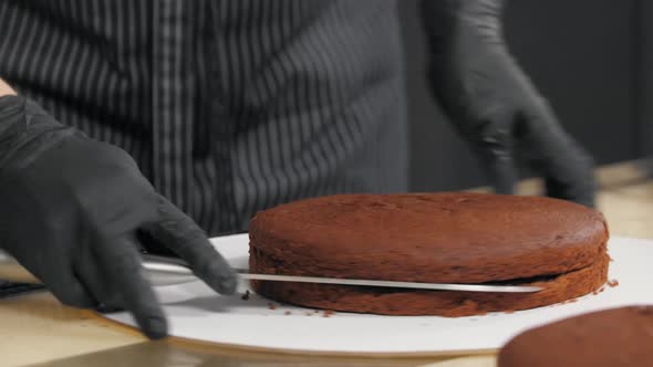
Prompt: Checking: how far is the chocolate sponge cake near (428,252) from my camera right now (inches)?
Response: 35.0 in

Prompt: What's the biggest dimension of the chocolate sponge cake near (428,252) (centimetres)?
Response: 23.0 cm

